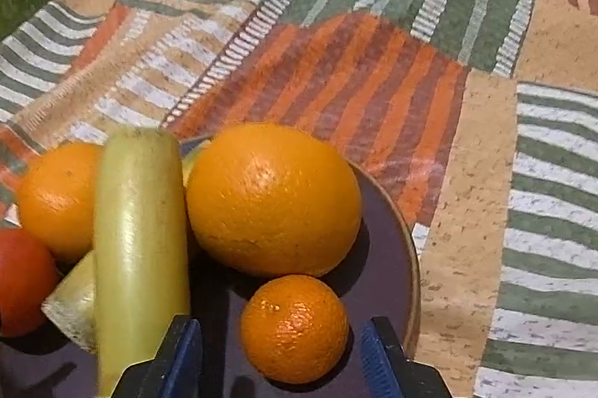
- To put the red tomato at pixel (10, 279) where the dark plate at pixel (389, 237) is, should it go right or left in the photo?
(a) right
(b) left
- a
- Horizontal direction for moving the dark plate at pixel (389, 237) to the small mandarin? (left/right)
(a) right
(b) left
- b
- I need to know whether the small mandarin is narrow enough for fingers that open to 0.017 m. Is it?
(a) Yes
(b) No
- b
